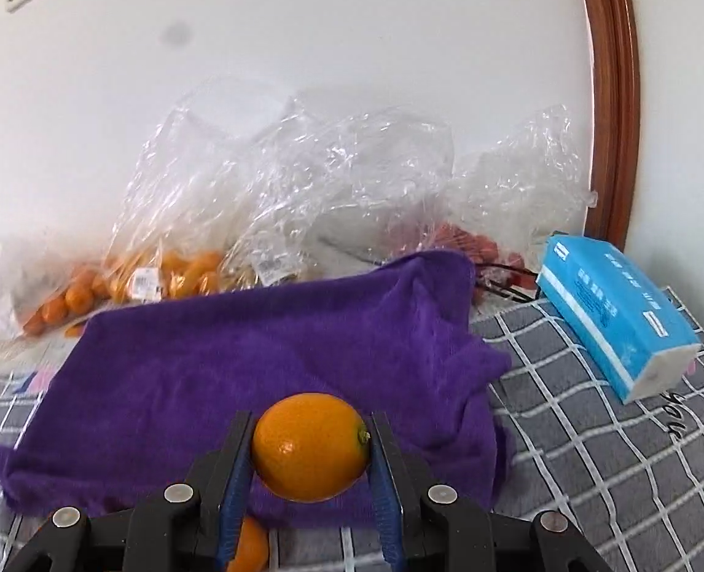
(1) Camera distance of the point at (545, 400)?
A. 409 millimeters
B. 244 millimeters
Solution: B.
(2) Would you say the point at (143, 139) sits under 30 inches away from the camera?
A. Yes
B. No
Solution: A.
